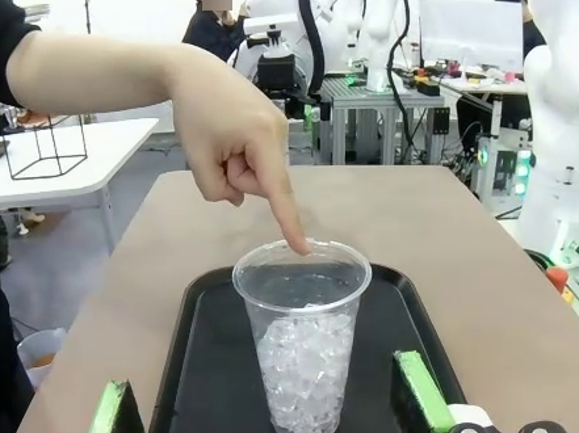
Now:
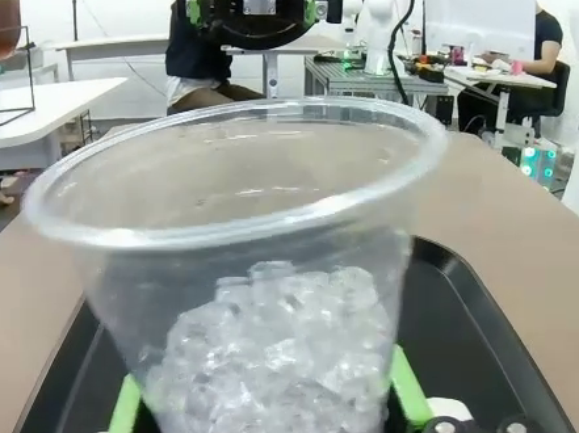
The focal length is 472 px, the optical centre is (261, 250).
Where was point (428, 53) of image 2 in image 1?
[426, 64]
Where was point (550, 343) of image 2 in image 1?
[461, 332]
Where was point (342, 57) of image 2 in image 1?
[345, 72]
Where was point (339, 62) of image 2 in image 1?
[343, 77]
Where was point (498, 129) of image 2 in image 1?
[492, 135]
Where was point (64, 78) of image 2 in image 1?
hidden
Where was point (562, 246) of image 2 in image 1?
[490, 265]
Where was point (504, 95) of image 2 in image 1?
[497, 103]
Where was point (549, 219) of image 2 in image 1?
[487, 244]
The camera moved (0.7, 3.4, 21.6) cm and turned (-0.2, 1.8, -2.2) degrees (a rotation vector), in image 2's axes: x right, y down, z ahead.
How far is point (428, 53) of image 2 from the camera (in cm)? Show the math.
Same point in image 1: (426, 64)
Lens distortion: too large to triangulate
Depth by eye ≈ 240.8 cm
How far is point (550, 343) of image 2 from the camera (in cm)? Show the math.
Same point in image 1: (461, 332)
Lens distortion: too large to triangulate
Depth by eye ≈ 26.9 cm
